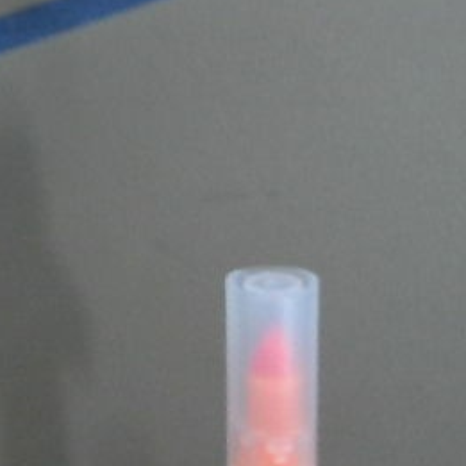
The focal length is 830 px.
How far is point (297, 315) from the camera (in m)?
0.136
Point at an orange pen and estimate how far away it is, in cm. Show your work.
Pixel: (270, 302)
Edge pixels: (227, 403), (315, 403)
Apparent size = 315 - 227 = 88 px
Actual size: about 1.5 cm
Distance = focal length * actual size / apparent size = 830 * 1.5 / 88 = 14.1 cm
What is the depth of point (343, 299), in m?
0.248
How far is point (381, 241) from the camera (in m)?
0.250
